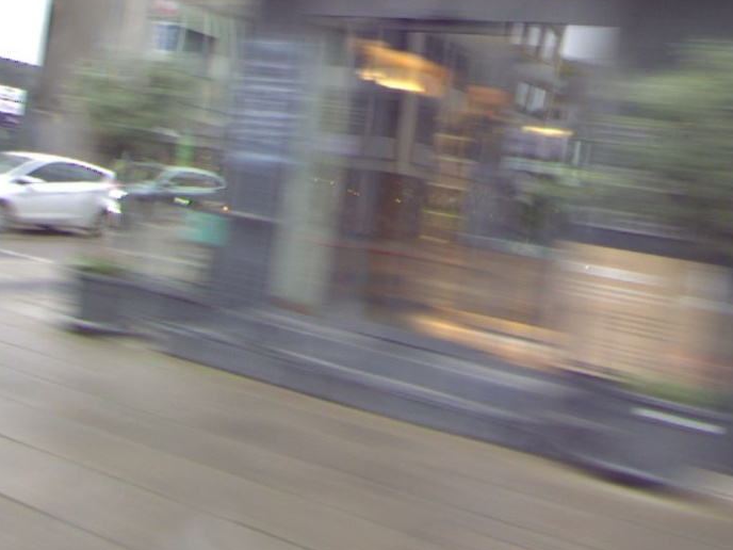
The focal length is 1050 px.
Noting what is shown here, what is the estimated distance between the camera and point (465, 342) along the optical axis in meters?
8.83

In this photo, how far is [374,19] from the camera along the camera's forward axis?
7916mm

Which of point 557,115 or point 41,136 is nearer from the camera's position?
point 557,115

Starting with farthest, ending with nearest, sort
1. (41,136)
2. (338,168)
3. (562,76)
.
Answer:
(41,136) > (562,76) > (338,168)

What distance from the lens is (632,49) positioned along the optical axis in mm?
6705

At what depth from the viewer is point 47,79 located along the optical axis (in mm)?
33309

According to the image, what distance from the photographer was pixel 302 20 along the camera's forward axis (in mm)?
8408

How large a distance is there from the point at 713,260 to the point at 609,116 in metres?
1.45

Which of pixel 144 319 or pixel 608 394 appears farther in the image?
pixel 144 319

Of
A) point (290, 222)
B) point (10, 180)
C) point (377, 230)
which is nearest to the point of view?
point (290, 222)

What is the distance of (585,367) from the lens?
6815 millimetres

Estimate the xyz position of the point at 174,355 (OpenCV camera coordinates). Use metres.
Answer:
(-1.43, 0.57, 7.98)

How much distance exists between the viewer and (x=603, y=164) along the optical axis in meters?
6.79

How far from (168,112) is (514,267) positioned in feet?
10.2

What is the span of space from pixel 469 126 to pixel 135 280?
5.28 meters

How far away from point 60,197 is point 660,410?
636 inches

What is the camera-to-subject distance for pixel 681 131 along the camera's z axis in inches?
224

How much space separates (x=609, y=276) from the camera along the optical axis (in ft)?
22.2

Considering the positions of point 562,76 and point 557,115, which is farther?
point 557,115

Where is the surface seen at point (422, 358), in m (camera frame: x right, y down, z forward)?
(0.40, 0.56, 7.44)

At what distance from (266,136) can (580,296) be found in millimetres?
3034

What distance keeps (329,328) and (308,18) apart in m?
2.39

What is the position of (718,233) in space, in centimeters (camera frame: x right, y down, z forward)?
(216, -24, 635)
